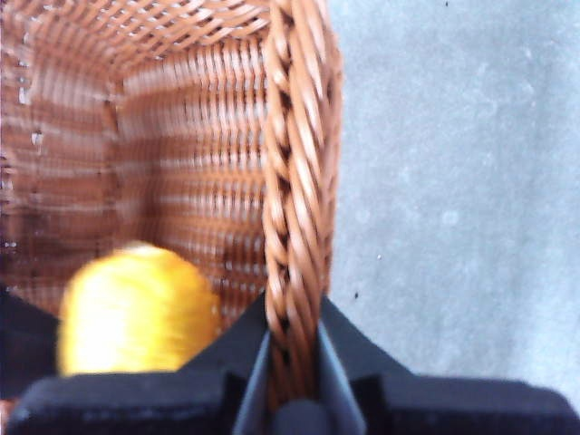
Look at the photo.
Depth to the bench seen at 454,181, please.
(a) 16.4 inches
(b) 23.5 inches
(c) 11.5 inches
(c) 11.5 inches
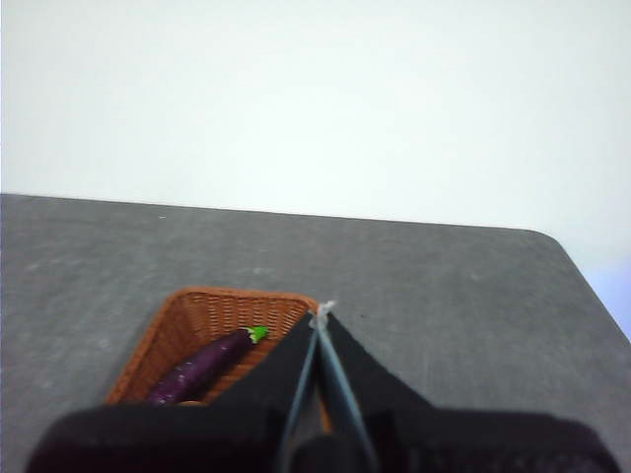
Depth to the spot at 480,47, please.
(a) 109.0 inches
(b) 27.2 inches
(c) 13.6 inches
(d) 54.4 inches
(b) 27.2 inches
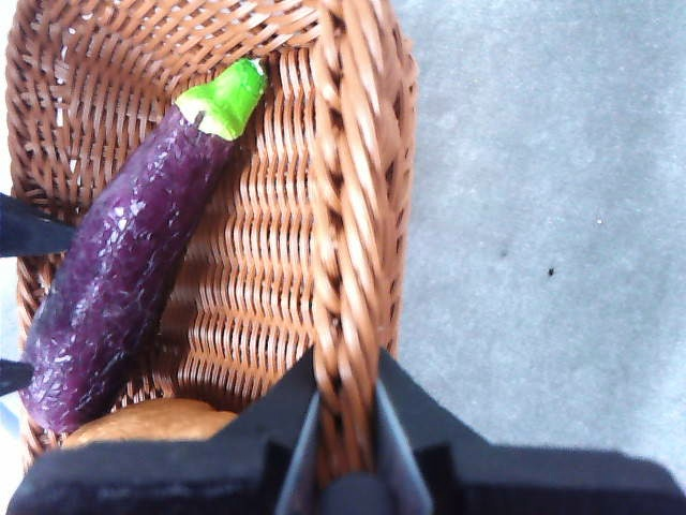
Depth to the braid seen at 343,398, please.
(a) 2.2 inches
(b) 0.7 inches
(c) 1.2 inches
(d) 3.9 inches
(d) 3.9 inches
